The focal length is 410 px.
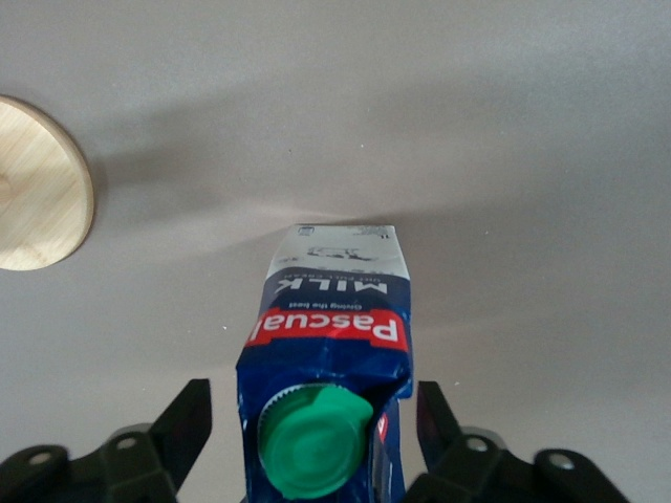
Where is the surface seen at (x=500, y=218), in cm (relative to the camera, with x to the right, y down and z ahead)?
(11.7, -2.7, 29.2)

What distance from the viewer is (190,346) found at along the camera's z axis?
333 mm

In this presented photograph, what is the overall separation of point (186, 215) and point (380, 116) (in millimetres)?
156

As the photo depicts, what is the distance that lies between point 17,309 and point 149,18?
25.0 centimetres

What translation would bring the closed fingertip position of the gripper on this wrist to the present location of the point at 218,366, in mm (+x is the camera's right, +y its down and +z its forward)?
(-90, 30, 174)

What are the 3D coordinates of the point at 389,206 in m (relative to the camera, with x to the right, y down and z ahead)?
(0.036, -0.035, 0.292)

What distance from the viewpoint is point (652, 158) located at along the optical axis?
0.907 feet

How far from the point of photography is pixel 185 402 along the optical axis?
133 millimetres

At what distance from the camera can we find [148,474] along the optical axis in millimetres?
90

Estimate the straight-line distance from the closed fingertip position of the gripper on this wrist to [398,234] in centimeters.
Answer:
16.4

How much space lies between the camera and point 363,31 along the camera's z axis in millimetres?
256

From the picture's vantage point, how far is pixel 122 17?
25.7 centimetres

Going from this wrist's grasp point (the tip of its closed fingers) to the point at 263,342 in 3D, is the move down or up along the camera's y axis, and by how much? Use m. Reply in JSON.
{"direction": "up", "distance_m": 0.034}

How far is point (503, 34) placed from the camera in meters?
0.255

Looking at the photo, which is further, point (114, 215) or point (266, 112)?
point (114, 215)

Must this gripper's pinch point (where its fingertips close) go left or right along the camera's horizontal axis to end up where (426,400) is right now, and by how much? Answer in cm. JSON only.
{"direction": "right", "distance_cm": 4.0}

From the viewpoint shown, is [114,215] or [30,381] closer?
[114,215]

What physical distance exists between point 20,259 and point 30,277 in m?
0.021

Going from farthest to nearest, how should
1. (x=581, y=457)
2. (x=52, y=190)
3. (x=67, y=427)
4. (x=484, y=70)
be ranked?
(x=67, y=427), (x=52, y=190), (x=484, y=70), (x=581, y=457)

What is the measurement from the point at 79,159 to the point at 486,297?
313 mm

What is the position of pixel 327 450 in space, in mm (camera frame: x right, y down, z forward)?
(-3, 56, 117)

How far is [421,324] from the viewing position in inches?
12.64

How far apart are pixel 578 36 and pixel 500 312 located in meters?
0.195

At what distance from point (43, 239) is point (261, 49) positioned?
8.24 inches

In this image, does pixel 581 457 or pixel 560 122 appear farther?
pixel 560 122

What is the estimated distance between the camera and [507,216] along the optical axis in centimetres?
29.2

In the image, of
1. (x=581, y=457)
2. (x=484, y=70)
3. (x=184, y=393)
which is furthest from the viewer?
(x=484, y=70)
